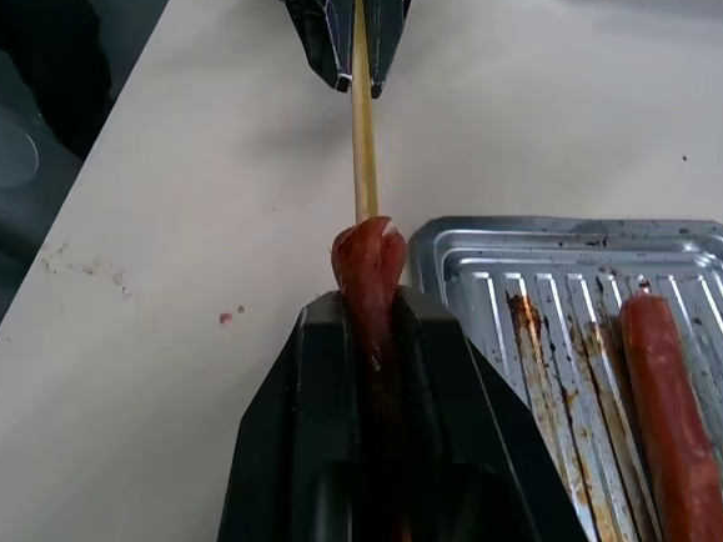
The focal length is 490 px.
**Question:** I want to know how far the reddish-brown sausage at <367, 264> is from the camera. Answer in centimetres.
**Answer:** 8.8

